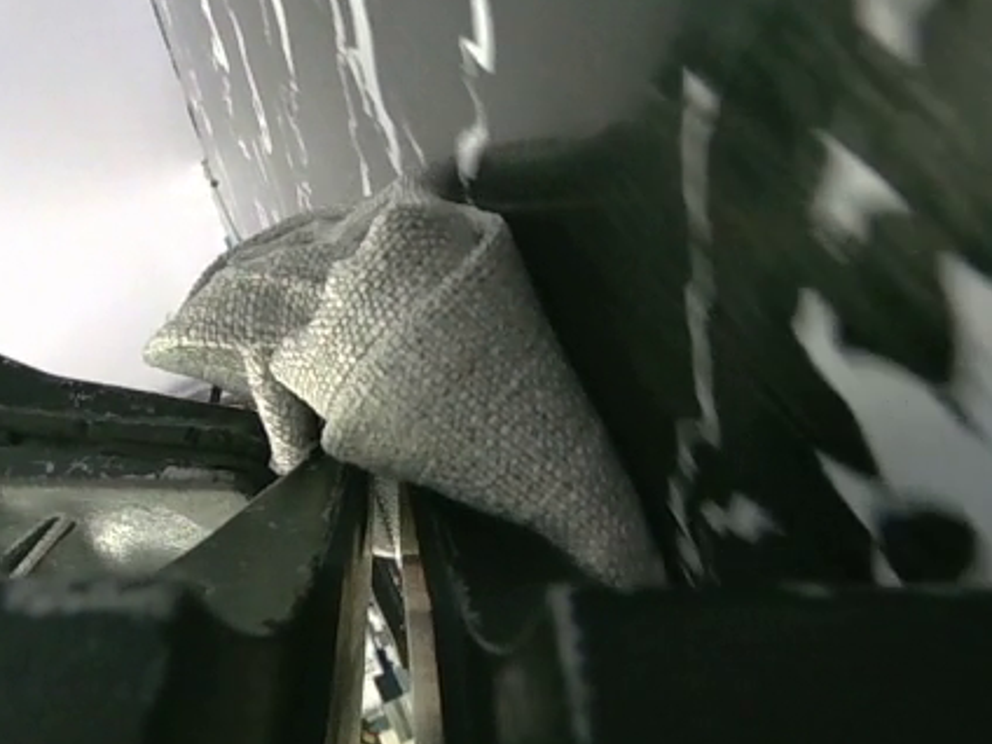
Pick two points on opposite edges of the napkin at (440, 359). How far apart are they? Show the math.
Physical span ≈ 3.0 cm
Endpoints: (400, 480), (490, 214)
Span in the image = √((490 - 400)² + (480 - 214)²) = 281 px
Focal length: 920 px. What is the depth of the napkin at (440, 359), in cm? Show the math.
Depth = focal length · physical span / span in the image = 920 · 3.0 / 281 = 9.8 cm
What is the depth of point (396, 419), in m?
0.095
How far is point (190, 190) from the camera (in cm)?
76.6
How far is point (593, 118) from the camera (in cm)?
7.4
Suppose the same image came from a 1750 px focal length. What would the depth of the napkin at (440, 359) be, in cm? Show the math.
Depth = focal length · physical span / span in the image = 1750 · 3.0 / 281 = 18.7 cm
